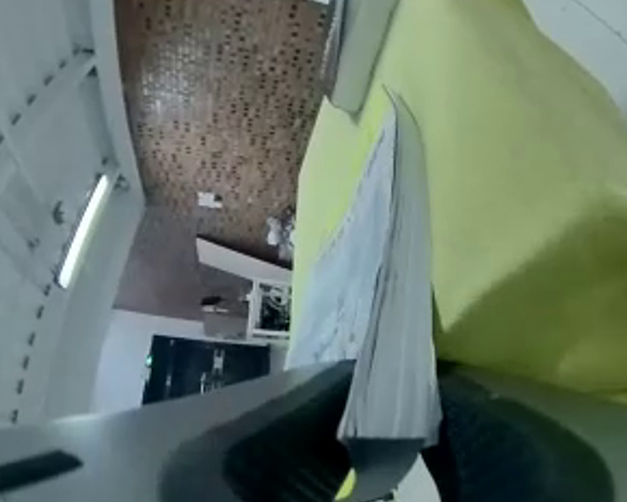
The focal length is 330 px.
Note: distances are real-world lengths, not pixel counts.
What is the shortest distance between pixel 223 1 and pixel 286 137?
1.44 meters

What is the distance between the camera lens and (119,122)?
315.4 centimetres

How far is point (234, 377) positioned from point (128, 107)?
721.8 cm

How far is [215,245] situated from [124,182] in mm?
1622

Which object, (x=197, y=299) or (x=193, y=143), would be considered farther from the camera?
(x=197, y=299)

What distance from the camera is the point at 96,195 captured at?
2.95 m

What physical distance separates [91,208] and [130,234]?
1108 mm

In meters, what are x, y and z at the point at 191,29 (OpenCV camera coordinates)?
(-1.077, -1.749, 2.326)

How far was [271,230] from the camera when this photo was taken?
4.55 metres

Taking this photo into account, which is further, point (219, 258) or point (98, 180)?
point (219, 258)

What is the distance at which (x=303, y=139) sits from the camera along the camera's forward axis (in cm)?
327.4

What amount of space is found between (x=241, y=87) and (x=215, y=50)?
40.7 centimetres

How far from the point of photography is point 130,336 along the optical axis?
814.8cm

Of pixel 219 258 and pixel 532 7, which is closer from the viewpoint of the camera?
pixel 532 7

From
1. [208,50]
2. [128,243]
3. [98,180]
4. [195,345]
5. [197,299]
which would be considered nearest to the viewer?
[208,50]

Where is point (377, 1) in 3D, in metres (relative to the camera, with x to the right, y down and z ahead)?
(0.055, -0.253, 0.273)

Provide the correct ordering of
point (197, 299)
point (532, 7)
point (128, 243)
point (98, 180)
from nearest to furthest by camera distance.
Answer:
point (532, 7) < point (98, 180) < point (128, 243) < point (197, 299)

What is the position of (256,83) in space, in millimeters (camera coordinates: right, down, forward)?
(-559, -1472, 2740)

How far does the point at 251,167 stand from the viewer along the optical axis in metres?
3.69

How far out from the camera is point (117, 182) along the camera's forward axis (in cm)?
398.9

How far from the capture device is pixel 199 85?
2.80m

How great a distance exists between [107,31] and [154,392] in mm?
7817

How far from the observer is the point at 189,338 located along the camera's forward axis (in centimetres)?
866.6
